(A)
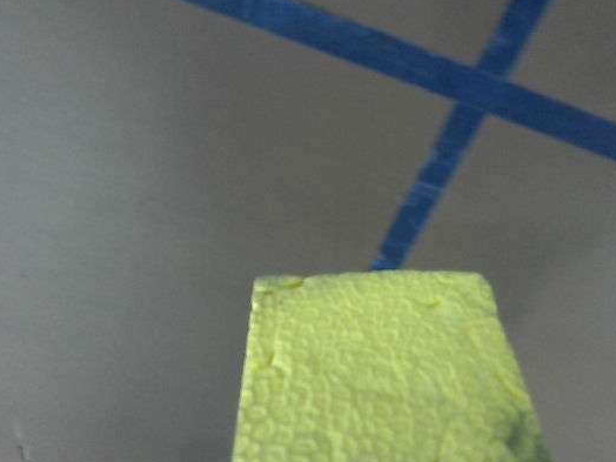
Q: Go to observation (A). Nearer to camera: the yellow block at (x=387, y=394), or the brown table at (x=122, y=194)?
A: the yellow block
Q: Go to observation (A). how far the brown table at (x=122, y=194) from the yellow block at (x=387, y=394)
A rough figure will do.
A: 10 centimetres
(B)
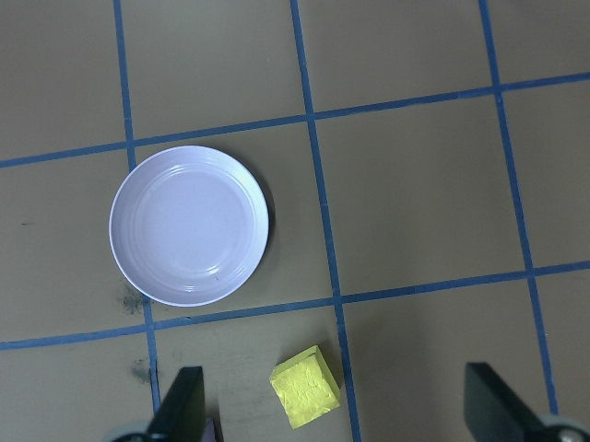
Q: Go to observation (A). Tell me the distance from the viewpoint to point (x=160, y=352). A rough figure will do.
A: 20 centimetres
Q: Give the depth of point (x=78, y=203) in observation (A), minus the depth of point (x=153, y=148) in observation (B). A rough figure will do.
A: -40 centimetres
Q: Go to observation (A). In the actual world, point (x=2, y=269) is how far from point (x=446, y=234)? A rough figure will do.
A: 14 centimetres
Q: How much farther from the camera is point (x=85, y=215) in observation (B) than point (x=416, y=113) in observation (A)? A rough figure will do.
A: 41 centimetres
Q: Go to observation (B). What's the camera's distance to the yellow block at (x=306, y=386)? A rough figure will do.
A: 47 centimetres
